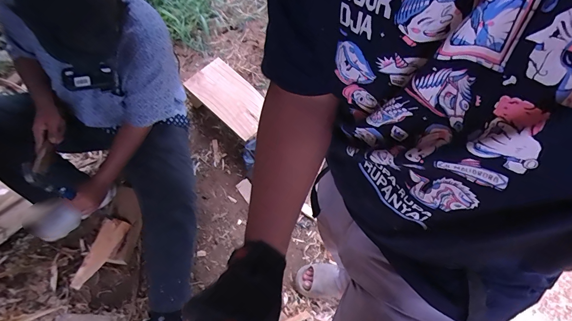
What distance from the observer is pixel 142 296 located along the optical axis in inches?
41.09

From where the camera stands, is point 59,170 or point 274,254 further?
point 59,170

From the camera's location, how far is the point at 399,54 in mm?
226

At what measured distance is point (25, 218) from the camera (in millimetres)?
1161

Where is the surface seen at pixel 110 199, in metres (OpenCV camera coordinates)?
(-0.640, 0.143, 1.187)

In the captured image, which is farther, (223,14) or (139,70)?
(223,14)

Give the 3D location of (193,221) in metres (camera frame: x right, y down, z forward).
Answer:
(-0.304, 0.199, 1.064)

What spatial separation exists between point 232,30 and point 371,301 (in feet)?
4.377

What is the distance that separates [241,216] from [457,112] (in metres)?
1.117

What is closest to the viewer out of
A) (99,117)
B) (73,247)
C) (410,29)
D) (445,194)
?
(410,29)

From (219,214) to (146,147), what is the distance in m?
0.386

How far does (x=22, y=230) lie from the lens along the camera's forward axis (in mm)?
1148

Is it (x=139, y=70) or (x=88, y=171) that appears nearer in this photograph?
(x=139, y=70)

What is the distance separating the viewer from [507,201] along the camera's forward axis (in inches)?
8.33

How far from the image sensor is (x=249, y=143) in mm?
1190

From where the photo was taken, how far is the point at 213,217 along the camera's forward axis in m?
1.223

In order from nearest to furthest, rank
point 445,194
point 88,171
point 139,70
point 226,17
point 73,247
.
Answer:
point 445,194 → point 139,70 → point 73,247 → point 88,171 → point 226,17

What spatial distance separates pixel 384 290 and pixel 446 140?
339 millimetres

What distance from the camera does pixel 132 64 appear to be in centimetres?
82.8

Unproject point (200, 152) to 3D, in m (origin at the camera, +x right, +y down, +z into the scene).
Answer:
(-0.351, -0.033, 1.325)

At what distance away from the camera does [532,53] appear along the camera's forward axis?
15.8cm

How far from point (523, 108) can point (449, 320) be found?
1.159ft

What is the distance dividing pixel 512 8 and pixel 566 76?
0.042m
